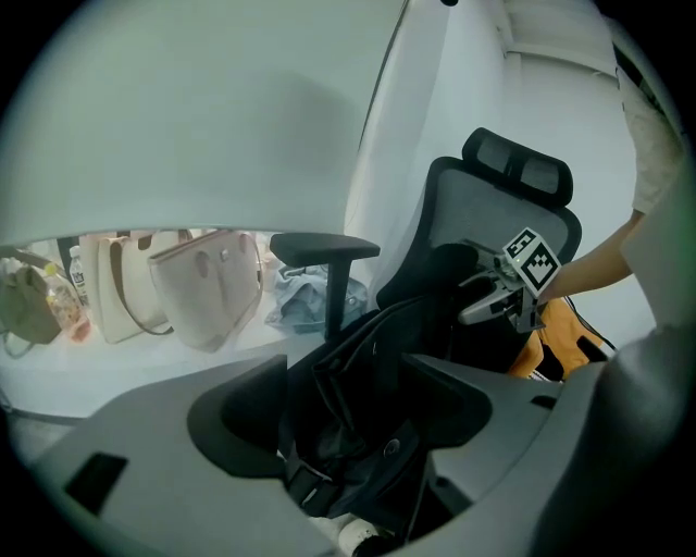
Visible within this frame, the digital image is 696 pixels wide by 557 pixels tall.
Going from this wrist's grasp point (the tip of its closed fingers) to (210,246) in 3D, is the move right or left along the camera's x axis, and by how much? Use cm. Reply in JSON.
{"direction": "left", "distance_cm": 31.9}

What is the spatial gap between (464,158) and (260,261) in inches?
30.85

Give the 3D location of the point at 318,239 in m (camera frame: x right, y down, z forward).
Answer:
(-0.050, -0.062, 0.263)

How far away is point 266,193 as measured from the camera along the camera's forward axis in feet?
1.290

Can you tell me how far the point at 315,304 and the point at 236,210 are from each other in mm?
349

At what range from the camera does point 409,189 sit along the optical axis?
1.460 feet

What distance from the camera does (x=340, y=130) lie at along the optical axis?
0.417 metres

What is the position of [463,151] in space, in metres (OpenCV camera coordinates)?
(0.374, -0.409, 0.391)

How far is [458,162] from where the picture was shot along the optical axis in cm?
42.5

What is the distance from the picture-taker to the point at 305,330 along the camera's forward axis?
1.522ft

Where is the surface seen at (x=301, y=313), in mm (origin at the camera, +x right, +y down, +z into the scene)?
(-142, 111, 485)

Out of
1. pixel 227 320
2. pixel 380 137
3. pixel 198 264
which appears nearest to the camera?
pixel 198 264

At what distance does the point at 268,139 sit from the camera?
0.326 meters

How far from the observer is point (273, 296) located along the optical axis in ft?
1.865

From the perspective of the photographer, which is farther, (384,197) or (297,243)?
(384,197)

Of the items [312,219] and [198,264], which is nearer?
[198,264]

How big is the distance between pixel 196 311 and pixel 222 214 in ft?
0.810

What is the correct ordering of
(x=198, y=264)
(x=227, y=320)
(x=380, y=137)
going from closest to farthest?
(x=198, y=264) → (x=227, y=320) → (x=380, y=137)

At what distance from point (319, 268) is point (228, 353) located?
38.4 centimetres

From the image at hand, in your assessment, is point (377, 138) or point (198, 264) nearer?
point (198, 264)

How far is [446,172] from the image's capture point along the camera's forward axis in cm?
45.9

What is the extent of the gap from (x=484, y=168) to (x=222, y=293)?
2.764 ft

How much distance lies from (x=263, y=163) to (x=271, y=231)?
0.188 meters

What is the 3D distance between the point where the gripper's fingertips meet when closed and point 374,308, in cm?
49.9

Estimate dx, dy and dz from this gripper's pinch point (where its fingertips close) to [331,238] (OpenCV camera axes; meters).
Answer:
(-0.040, -0.125, 0.186)

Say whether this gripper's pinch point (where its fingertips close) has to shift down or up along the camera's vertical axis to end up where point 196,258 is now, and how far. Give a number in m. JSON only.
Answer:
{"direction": "up", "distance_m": 0.092}

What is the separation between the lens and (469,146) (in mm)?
369
